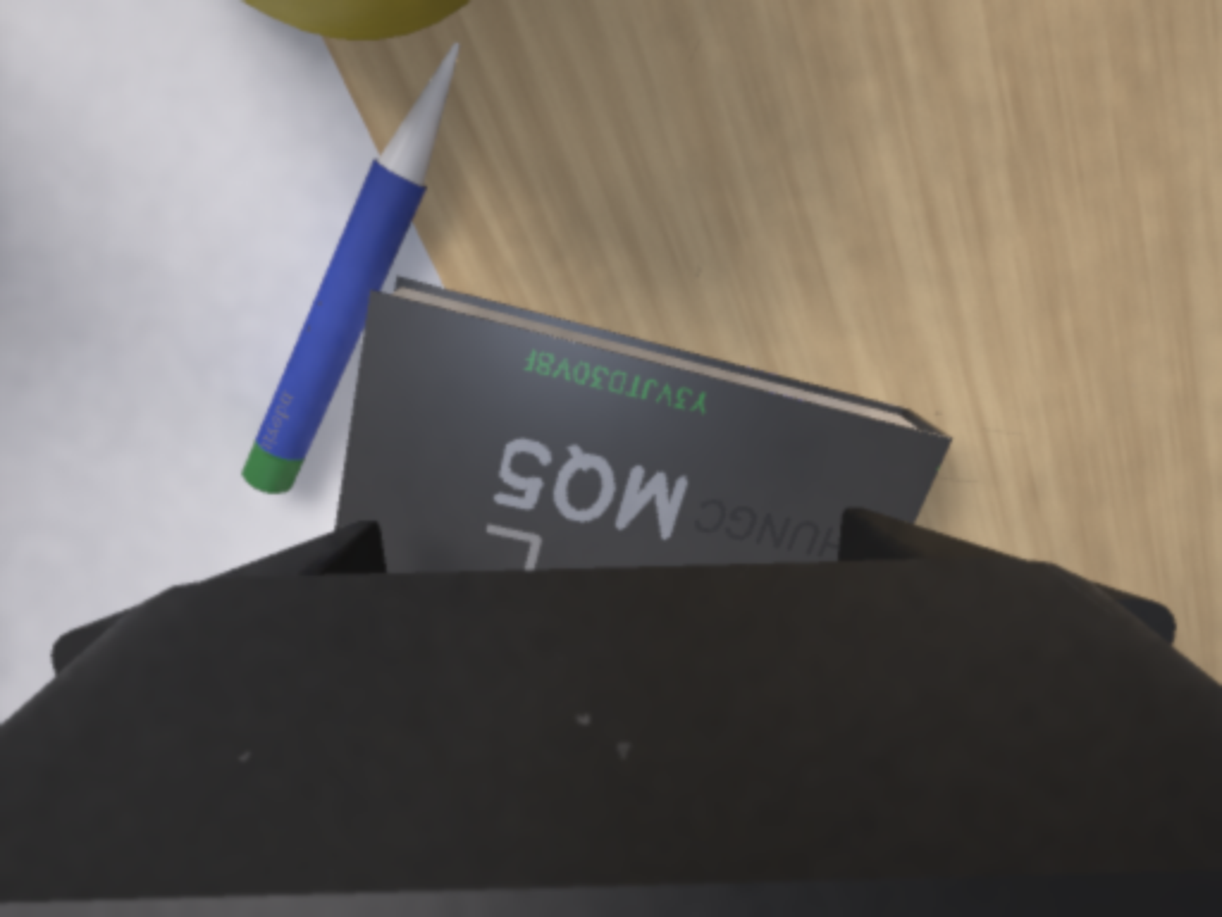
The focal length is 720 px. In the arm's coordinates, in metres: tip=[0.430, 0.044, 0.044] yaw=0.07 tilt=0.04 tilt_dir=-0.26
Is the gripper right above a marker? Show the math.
Marker: at (349, 292)
Going straight down, the gripper lands at: (608, 514)
Error right in the picture ≈ -0.051 m
Error up in the picture ≈ 0.048 m
Picture right, in the arm's axes = (cos(yaw), sin(yaw)) = (cos(0.07), sin(0.07)) = (0.998, 0.070)
Picture up, in the arm's axes = (-sin(yaw), cos(yaw)) = (-0.070, 0.998)
Move = error right * picture right + error up * picture up = -0.051 * (0.998, 0.070) + 0.048 * (-0.070, 0.998) = (-0.054, 0.044) m
Target = tip + move = (0.430, 0.044) + (-0.054, 0.044) = (0.376, 0.088) m
Length of the move = sqrt((-0.054)^2 + 0.044^2) = 0.070 m
Lined up (within 0.02 m)? 0.070 >= 0.02, so no
